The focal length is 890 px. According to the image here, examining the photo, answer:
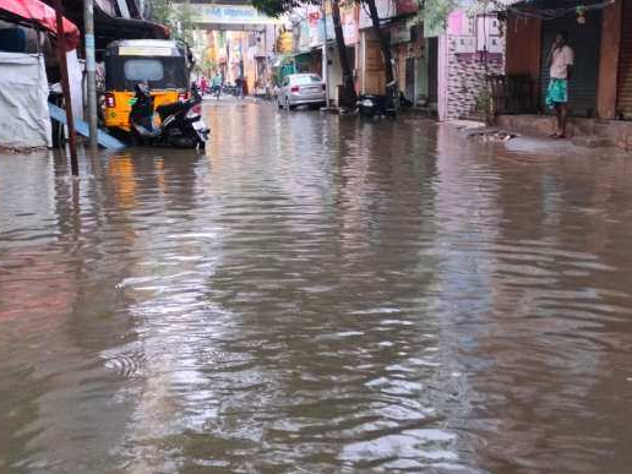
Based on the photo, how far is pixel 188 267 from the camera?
5.74 metres

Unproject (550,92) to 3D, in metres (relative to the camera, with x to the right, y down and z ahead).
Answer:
(4.23, -2.61, 15.73)

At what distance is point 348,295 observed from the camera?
4937 millimetres

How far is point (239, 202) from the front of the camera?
8.78 meters

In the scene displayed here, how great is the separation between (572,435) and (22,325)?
9.04 feet

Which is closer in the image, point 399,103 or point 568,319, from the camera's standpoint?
point 568,319

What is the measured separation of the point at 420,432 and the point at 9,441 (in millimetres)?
1381

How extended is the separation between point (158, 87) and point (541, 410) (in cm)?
1717

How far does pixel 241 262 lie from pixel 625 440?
3.35m

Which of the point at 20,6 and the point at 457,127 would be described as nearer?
the point at 20,6

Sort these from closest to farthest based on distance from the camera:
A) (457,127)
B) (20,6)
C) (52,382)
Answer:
(52,382)
(20,6)
(457,127)

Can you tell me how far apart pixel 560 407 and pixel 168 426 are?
142 centimetres

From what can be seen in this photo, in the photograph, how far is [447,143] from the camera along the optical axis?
54.4 feet

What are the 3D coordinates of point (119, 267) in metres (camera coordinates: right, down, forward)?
(-1.24, 0.19, 5.78)

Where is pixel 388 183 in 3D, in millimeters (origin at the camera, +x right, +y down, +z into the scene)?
(842, -622, 10220)

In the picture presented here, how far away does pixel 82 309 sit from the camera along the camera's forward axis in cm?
476

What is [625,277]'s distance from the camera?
5257 mm

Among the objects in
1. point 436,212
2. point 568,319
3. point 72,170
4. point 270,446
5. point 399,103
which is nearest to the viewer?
point 270,446

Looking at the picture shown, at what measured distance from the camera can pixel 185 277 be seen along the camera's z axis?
5458 mm

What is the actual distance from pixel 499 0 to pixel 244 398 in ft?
51.7

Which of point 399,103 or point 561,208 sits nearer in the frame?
point 561,208

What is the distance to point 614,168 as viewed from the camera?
1139cm

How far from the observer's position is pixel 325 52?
127 ft
